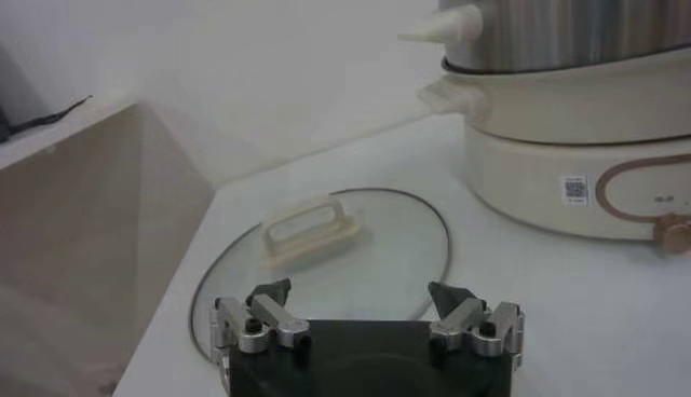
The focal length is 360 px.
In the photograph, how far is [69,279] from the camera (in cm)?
75.8

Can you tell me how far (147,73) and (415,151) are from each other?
46.5 cm

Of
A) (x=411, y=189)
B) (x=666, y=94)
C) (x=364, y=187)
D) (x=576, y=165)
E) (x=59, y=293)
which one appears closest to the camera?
(x=666, y=94)

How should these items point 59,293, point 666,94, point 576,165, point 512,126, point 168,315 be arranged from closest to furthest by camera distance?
point 666,94
point 576,165
point 512,126
point 168,315
point 59,293

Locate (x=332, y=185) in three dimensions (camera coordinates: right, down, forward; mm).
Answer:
(-22, -22, 533)

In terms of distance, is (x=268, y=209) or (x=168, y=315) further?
(x=268, y=209)

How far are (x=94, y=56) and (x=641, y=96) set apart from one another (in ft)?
2.352

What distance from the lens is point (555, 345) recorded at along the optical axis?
0.230 m

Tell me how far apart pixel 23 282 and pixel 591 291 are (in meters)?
1.005

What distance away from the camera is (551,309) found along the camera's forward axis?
25.3 cm

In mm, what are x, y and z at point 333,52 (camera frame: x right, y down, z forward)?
(-24, -251, 603)

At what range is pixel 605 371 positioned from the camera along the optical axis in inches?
8.23

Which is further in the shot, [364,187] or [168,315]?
[364,187]

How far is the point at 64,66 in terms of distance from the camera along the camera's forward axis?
579 mm

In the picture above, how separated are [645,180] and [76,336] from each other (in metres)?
1.084

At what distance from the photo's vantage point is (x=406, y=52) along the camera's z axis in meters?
0.613

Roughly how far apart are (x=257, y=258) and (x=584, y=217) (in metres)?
0.328

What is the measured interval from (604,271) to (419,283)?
14.0cm

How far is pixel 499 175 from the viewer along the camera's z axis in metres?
0.324

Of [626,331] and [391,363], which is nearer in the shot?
[391,363]

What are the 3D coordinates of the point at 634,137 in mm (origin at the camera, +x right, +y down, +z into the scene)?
(190, -41, 232)

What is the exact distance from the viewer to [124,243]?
28.83 inches

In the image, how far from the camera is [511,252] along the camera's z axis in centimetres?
31.2
